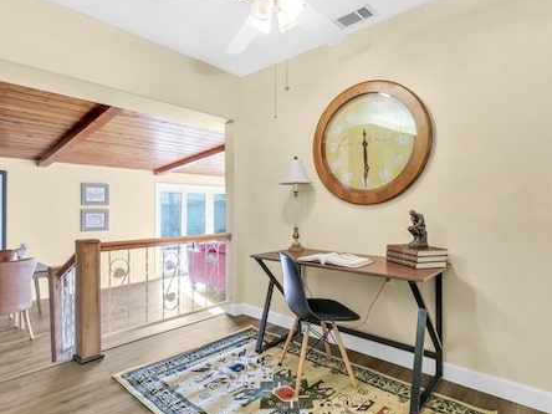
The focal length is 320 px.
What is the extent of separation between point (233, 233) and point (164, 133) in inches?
73.1

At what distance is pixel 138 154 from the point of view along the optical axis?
17.5 ft

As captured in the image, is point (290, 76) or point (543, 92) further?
point (290, 76)

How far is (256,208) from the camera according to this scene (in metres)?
3.46

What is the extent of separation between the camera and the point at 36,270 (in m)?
3.45

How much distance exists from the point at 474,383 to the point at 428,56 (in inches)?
87.7

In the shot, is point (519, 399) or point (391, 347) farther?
point (391, 347)

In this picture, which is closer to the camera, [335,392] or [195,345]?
[335,392]

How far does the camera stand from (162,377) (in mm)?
2241

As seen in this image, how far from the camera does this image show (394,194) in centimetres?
249

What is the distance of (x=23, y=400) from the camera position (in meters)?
1.94

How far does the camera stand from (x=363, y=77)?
2662 mm

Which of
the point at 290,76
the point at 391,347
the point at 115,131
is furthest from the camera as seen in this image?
the point at 115,131

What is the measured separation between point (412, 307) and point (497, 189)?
3.26 ft

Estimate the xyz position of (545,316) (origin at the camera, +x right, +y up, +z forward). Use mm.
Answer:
(1558, -633, 1996)

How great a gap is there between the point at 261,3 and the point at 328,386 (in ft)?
7.81

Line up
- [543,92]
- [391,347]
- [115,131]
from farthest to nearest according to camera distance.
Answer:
[115,131] > [391,347] > [543,92]

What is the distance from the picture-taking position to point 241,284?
3.59 meters

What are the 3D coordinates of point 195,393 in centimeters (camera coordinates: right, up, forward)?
(-51, -118, 206)

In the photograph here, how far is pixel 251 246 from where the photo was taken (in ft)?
11.5

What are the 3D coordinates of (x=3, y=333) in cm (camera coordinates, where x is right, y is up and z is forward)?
(-296, -137, 339)

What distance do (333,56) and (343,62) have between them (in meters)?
0.12

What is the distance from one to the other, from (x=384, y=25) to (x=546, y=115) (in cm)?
127
